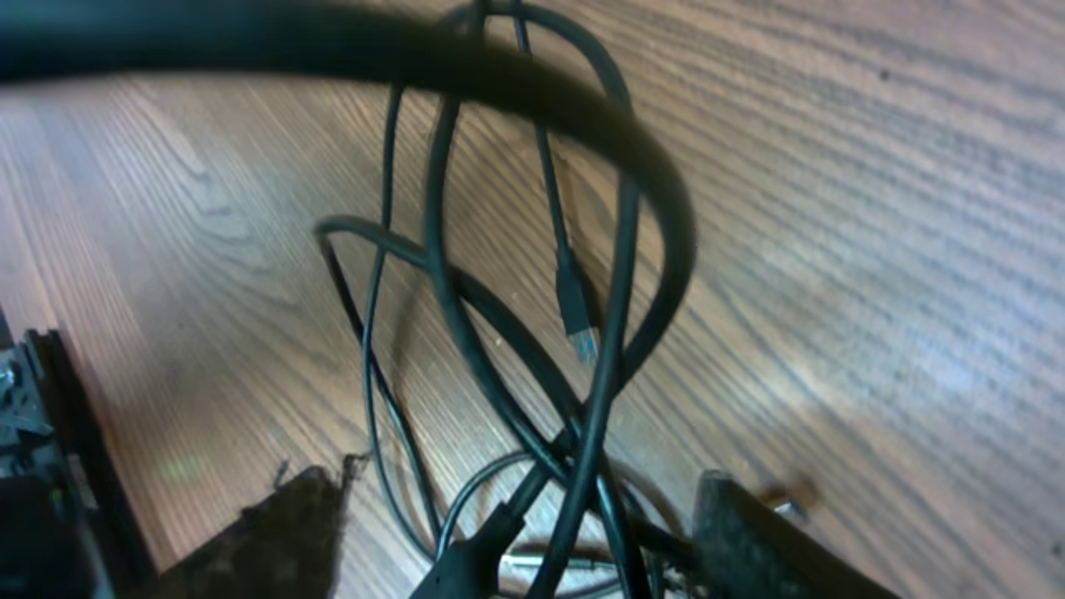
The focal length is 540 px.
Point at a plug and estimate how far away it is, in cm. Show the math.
Pixel: (574, 292)
Edge pixels: (566, 248), (589, 365)
Span in the image = √((589 − 566)² + (365 − 248)²) = 119 px
Real span ≈ 5.1 cm
Distance = focal length × real span ÷ span in the image = 540 × 5.1 ÷ 119 = 23.1 cm
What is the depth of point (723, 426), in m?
0.200
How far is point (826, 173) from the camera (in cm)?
19.2
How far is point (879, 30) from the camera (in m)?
0.188
